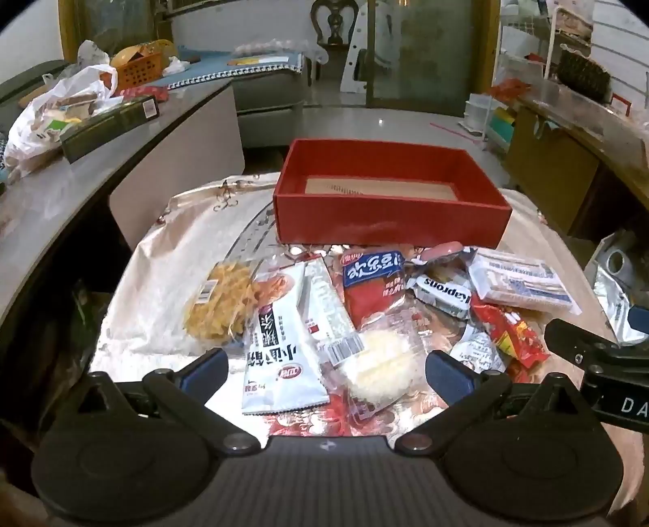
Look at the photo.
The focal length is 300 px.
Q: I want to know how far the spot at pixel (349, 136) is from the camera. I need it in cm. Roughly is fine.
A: 133
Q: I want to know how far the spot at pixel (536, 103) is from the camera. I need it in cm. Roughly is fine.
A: 57
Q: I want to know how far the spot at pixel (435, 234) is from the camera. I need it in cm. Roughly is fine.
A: 35
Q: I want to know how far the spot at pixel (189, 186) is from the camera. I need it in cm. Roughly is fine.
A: 51
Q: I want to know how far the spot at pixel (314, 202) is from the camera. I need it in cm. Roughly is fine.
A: 32
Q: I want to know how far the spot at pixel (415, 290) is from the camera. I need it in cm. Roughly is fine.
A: 30
